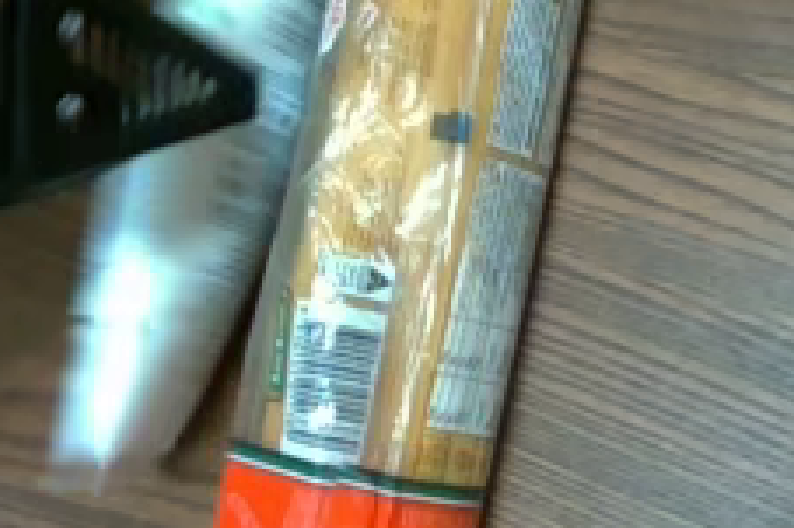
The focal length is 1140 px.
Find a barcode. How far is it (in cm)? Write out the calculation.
Location: (334, 330)
Edges: (317, 458), (342, 307)
Apparent size = sqrt((342 - 317)^2 + (458 - 307)^2) = 153 px
Physical size: about 4.3 cm
Depth = focal length * physical size / apparent size = 1140 * 4.3 / 153 = 32.0 cm
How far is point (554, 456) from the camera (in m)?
0.35
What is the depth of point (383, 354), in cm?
32.3
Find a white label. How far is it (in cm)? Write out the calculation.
Location: (512, 190)
Edges: (460, 433), (515, 166)
Apparent size = sqrt((515 - 460)^2 + (433 - 166)^2) = 273 px
Physical size: about 8.2 cm
Depth = focal length * physical size / apparent size = 1140 * 8.2 / 273 = 34.2 cm
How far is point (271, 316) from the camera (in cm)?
33.2
